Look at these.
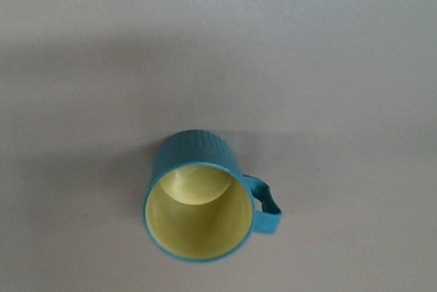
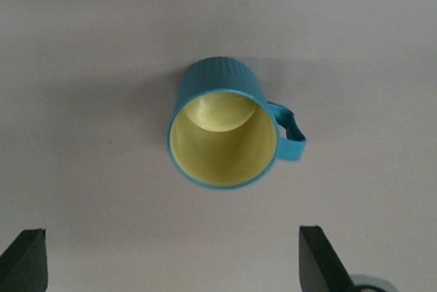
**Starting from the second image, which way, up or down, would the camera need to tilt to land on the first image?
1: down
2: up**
2

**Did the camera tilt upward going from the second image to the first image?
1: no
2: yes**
2

